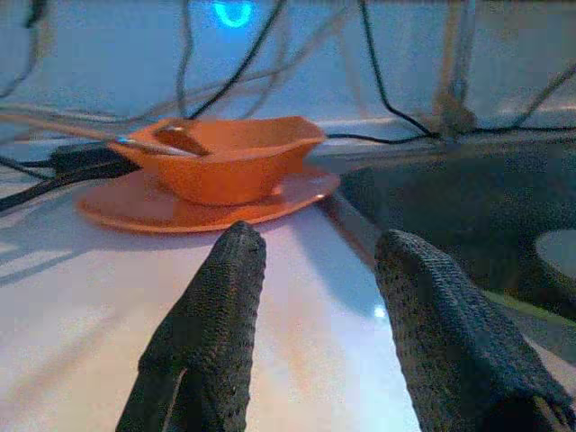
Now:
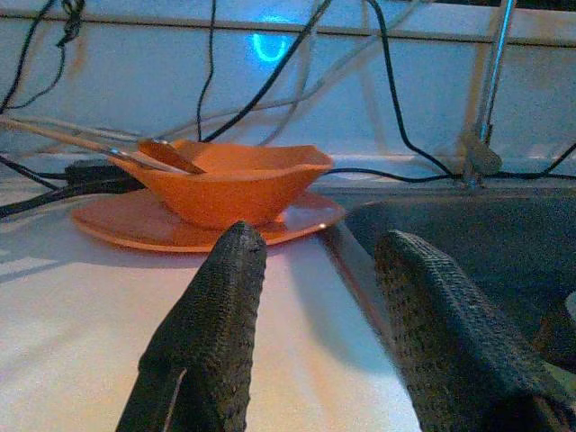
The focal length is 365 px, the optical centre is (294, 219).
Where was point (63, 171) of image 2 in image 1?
[47, 158]
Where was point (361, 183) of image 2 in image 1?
[345, 148]
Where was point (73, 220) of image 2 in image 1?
[76, 208]
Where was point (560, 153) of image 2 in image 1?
[528, 106]
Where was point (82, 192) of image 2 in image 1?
[74, 179]
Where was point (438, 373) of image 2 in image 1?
on the gripper
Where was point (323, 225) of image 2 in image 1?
[321, 195]
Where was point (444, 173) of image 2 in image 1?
[422, 133]
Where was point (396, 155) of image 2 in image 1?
[376, 118]
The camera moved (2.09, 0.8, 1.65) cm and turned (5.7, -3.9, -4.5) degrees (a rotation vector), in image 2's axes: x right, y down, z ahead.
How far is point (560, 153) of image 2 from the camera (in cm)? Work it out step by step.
Same point in image 1: (528, 106)
Lens distortion: small
Without the rotation = (528, 106) rotated by (-5.7, 3.9, 4.5) degrees = (566, 160)
Shift in y = 160 - 153 = 7 px, too small to triangulate
Estimated depth ≈ 58.4 cm
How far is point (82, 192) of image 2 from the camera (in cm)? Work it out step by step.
Same point in image 1: (74, 179)
Lens distortion: small
Without the rotation = (74, 179) rotated by (-5.7, 3.9, 4.5) degrees = (110, 201)
Shift in x = 110 - 82 = 28 px
Pixels from centre = 110 - 294 = -184 px
Depth = (focal length * move right - pixels from centre * move ahead) / shift = (365 * 2.09 - (-184) * 1.65) / 28 = (762.85 - (-303.6)) / 28 = 1066.45 / 28 = 38.1 cm
